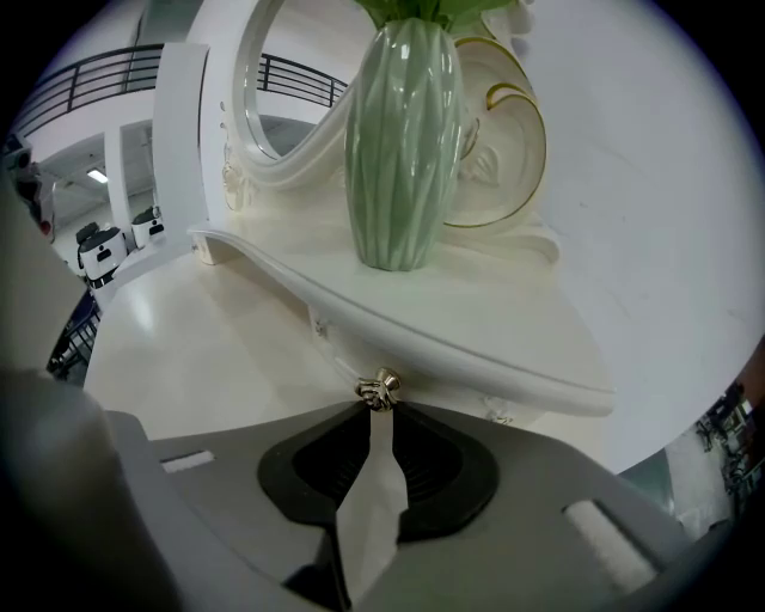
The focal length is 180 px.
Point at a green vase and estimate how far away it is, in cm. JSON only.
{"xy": [403, 144], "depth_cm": 5.4}
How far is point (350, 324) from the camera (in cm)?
7.6
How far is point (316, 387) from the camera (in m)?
0.133
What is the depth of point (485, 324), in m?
0.060
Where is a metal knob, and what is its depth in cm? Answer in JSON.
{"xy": [378, 390], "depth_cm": 10.3}
